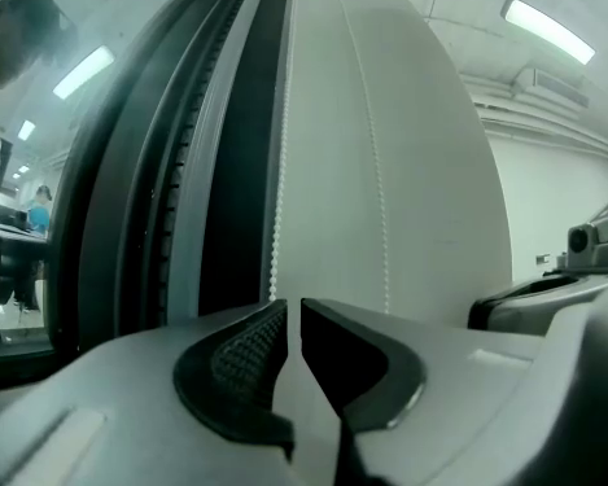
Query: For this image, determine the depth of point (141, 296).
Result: That's 10.0 cm.
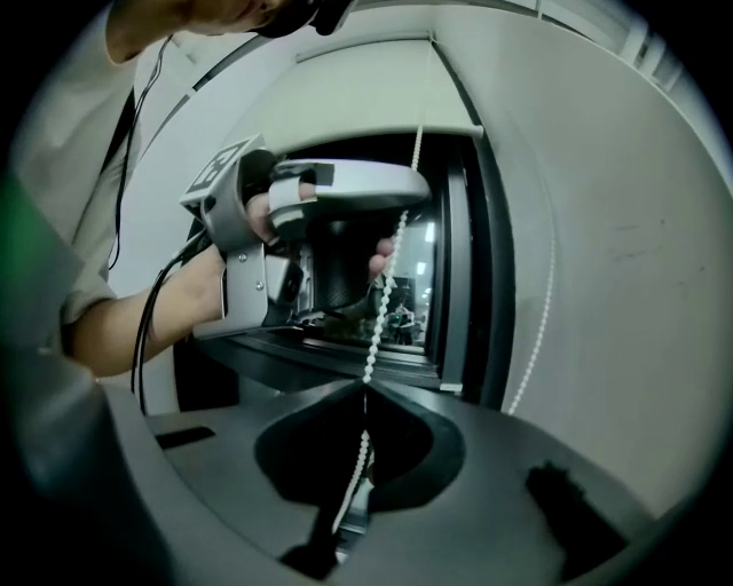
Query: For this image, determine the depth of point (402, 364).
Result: That's 27.4 cm.
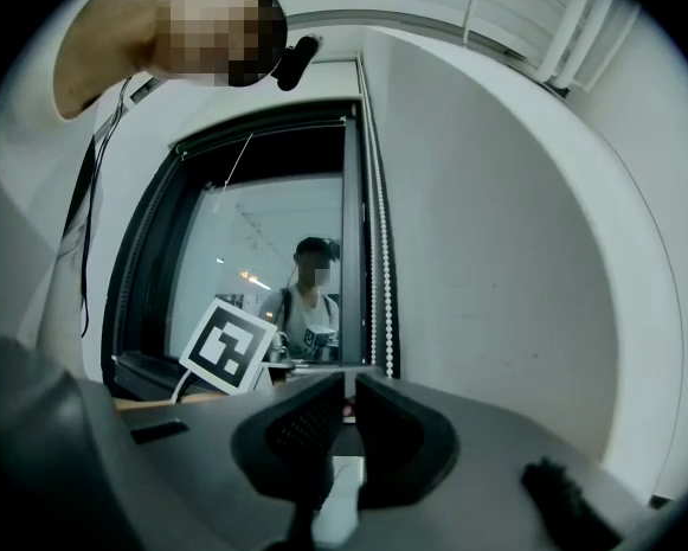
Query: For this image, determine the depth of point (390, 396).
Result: That's 7.0 cm.
